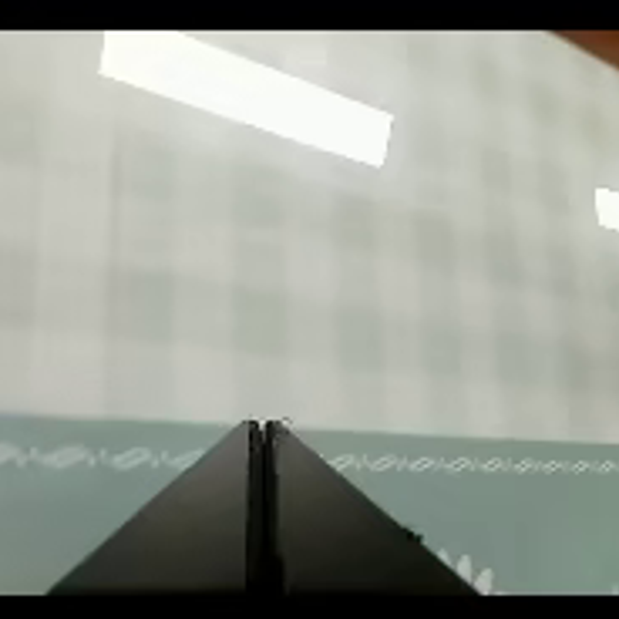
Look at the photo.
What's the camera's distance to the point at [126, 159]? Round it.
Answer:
Depth: 44 cm.
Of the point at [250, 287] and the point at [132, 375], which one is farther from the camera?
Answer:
My answer is the point at [250, 287].
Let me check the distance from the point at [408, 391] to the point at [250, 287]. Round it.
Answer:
approx 13 cm
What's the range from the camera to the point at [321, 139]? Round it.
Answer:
Around 54 cm.
